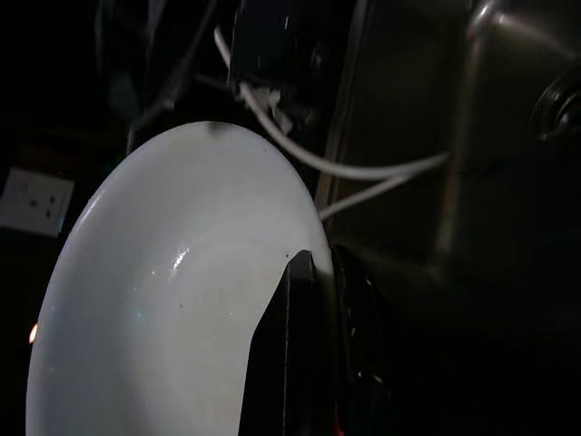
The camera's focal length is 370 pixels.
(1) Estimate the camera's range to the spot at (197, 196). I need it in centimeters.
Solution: 15.8 centimeters
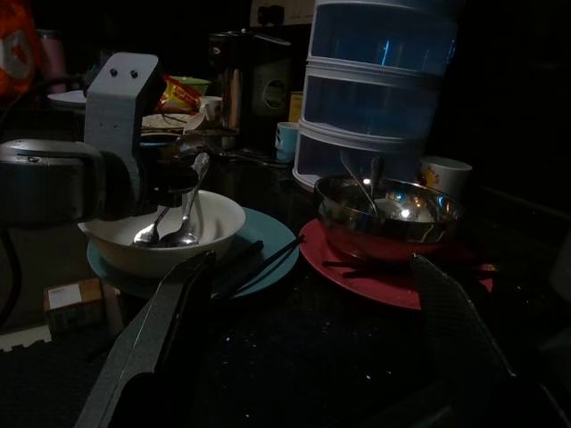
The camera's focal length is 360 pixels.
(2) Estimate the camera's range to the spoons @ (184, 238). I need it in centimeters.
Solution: 36.3 centimeters
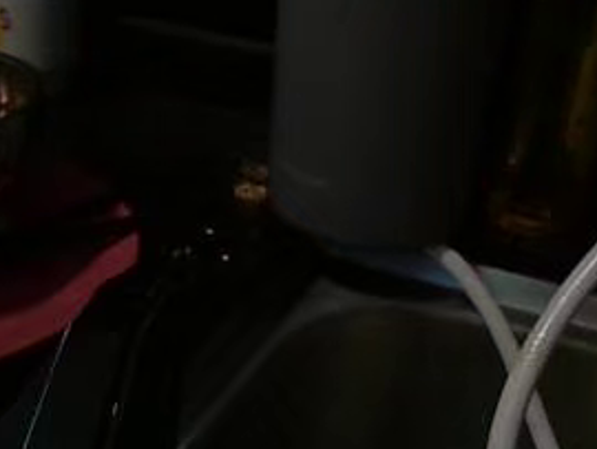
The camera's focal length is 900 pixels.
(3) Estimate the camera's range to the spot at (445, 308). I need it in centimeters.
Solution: 46.0 centimeters
